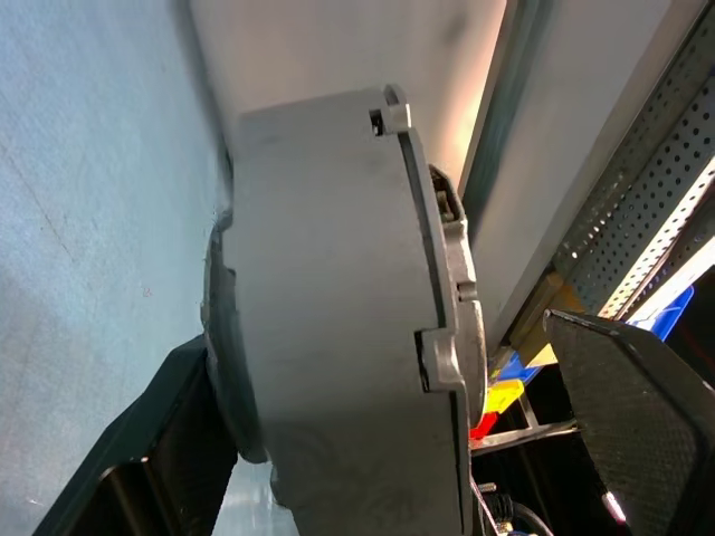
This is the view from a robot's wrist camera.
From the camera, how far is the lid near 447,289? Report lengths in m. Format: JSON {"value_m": 0.069}
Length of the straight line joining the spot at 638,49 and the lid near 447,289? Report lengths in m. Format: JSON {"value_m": 0.564}
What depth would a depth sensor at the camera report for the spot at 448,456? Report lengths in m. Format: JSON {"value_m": 0.073}
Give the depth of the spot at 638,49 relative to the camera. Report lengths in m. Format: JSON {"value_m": 0.479}
